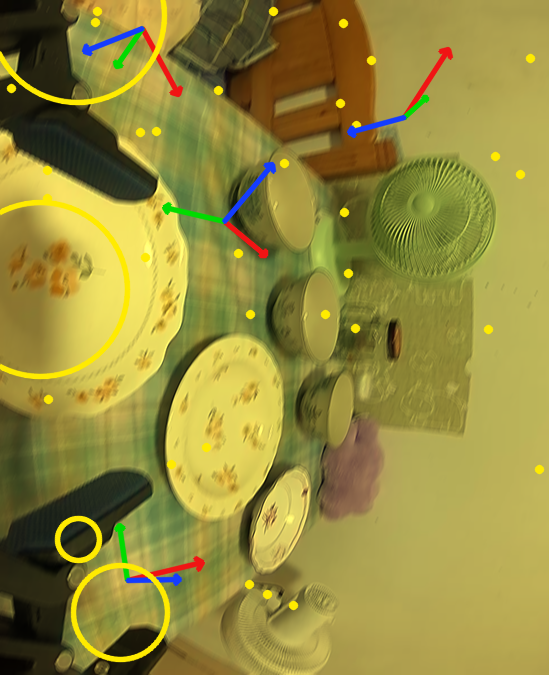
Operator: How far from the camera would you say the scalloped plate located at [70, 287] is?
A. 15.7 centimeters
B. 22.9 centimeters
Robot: B. 22.9 centimeters
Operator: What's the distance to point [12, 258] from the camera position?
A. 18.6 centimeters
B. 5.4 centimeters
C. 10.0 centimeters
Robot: A. 18.6 centimeters
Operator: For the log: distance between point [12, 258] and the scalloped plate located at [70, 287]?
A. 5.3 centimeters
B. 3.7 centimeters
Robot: A. 5.3 centimeters
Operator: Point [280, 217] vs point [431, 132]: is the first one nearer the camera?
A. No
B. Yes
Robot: B. Yes
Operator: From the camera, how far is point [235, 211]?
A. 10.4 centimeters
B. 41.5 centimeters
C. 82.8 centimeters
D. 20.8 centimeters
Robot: B. 41.5 centimeters
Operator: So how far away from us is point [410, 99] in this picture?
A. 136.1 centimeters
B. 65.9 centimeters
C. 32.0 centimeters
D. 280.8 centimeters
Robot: B. 65.9 centimeters
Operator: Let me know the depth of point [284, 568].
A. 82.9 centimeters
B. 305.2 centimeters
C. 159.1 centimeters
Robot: A. 82.9 centimeters
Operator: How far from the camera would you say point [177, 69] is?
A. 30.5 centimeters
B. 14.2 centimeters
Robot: A. 30.5 centimeters
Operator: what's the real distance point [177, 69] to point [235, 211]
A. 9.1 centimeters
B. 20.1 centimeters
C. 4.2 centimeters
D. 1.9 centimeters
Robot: B. 20.1 centimeters
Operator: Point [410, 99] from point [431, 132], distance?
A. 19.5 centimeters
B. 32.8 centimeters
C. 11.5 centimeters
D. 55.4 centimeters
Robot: C. 11.5 centimeters
